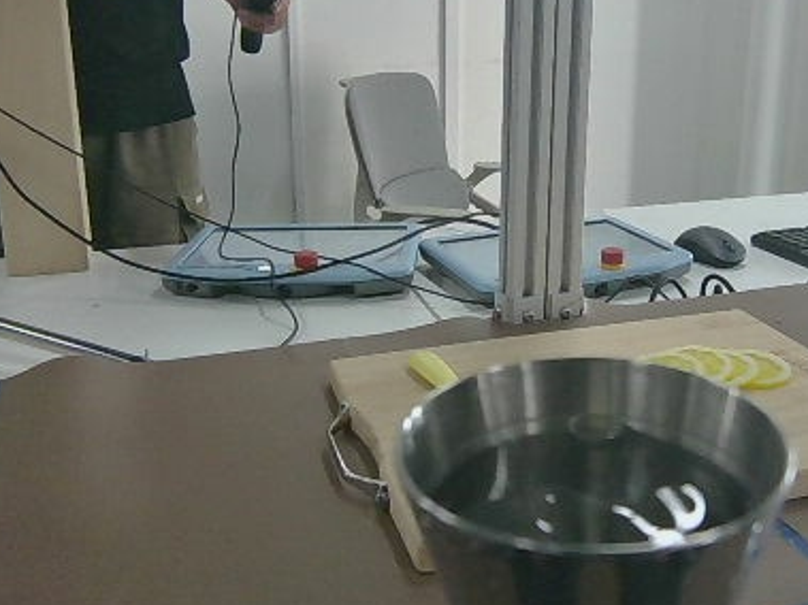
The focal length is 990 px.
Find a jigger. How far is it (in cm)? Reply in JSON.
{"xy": [593, 497], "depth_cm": 19.3}
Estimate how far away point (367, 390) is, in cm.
62.9
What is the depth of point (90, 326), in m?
1.062
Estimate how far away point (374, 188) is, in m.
2.203
